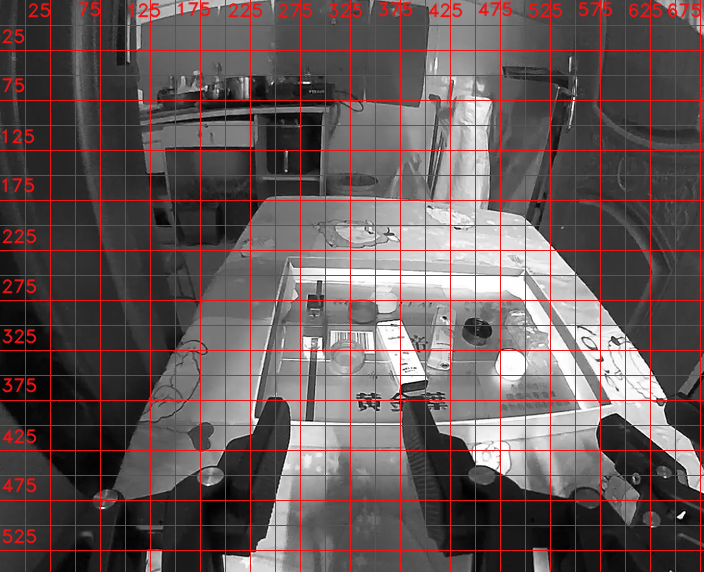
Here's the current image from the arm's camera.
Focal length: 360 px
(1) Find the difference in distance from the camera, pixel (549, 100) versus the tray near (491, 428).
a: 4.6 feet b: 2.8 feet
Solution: b
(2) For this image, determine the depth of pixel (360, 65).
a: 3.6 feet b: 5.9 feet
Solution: b
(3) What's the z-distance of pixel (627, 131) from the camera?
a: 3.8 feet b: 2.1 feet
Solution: b
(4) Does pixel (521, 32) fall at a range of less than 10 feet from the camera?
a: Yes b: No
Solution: a
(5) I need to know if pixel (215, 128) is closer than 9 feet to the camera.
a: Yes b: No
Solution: a
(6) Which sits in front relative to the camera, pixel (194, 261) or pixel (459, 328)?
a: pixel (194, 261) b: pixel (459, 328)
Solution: b
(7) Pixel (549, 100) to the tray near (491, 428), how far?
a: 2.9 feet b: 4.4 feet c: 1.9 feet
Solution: b
